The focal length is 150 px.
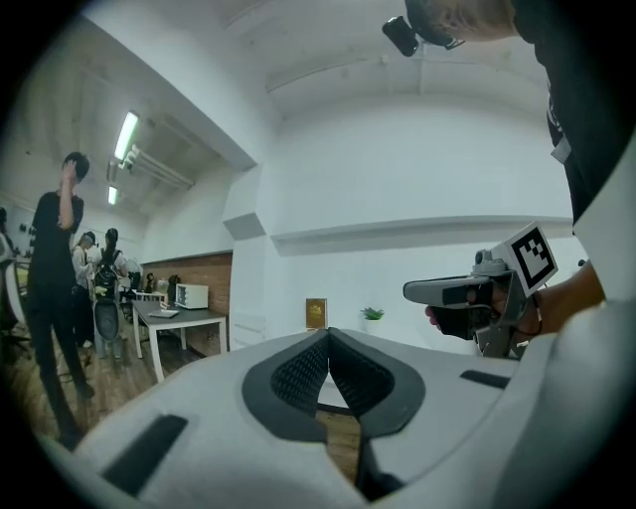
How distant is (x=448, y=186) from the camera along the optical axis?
787 mm

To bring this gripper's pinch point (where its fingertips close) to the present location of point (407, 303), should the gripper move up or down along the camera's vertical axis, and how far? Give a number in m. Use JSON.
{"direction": "down", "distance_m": 0.280}

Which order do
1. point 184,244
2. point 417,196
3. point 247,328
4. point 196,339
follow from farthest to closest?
point 184,244 > point 196,339 > point 247,328 > point 417,196

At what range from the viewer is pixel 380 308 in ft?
3.151

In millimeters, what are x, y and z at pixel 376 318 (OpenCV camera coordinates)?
(352, 415, 892)

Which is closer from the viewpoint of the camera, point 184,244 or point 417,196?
point 417,196

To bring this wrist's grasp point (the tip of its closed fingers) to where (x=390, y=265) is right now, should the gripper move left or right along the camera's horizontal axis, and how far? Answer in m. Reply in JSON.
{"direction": "right", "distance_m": 0.471}

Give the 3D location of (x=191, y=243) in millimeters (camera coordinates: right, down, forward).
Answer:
(-1830, -158, 1723)

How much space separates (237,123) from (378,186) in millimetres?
1245

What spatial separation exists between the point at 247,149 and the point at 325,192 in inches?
30.99

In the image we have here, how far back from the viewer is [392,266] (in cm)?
98.7

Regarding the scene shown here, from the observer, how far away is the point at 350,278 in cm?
106.8

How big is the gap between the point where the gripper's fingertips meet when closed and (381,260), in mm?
1001

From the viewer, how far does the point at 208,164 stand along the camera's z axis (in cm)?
206.9

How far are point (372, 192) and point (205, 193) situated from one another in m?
2.367

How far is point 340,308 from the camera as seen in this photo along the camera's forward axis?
41.34 inches

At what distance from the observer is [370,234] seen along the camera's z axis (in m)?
1.082

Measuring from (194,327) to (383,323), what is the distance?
2319mm

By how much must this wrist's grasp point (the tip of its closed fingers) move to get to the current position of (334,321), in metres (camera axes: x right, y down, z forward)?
(0.087, 0.441, 0.933)

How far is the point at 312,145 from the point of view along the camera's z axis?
1.248 m

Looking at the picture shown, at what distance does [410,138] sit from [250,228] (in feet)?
4.984

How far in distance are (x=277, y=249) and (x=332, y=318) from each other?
2.407ft

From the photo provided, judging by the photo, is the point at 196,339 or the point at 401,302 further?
the point at 196,339

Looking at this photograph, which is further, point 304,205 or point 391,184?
point 304,205

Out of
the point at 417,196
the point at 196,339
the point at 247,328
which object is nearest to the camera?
the point at 417,196

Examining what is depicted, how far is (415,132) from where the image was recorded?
3.054ft

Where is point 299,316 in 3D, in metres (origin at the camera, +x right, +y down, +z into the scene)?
(-0.173, 0.497, 1.136)
